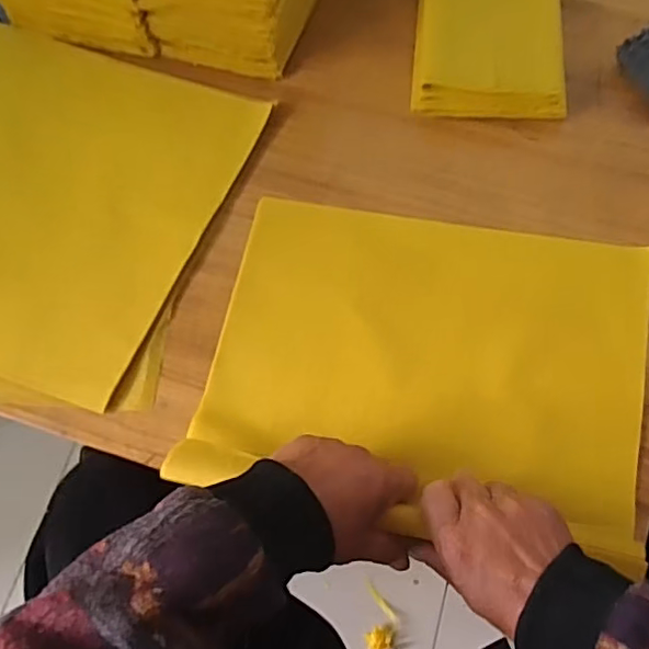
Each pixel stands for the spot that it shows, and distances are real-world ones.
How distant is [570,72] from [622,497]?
386mm

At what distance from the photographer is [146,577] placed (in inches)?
11.45

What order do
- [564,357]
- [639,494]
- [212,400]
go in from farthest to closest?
1. [212,400]
2. [564,357]
3. [639,494]

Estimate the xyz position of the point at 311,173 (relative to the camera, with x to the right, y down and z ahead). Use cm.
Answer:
(-0.4, -12.4, 55.0)

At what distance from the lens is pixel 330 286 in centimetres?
49.3

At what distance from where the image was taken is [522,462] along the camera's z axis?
40.6 centimetres

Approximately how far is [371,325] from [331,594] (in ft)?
1.628

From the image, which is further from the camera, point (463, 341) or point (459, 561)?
point (463, 341)

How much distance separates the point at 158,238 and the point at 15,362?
0.142 metres

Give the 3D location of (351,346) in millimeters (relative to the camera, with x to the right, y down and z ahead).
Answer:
(25, 20, 469)

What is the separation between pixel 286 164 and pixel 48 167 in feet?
0.650

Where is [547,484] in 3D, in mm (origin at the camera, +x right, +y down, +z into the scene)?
(157, 112, 394)

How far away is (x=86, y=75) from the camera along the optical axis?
2.058ft

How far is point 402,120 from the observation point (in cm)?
56.0

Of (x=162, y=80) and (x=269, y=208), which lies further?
(x=162, y=80)

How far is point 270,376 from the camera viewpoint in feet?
1.534

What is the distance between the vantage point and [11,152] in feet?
1.939

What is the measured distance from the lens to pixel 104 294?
513 mm

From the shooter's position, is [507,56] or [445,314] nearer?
[445,314]

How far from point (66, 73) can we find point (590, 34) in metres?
0.481

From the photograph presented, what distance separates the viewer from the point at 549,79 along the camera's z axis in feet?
1.701

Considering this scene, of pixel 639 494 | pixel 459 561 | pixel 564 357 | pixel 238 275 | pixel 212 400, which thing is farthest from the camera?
pixel 238 275

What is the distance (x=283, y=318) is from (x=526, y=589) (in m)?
0.269
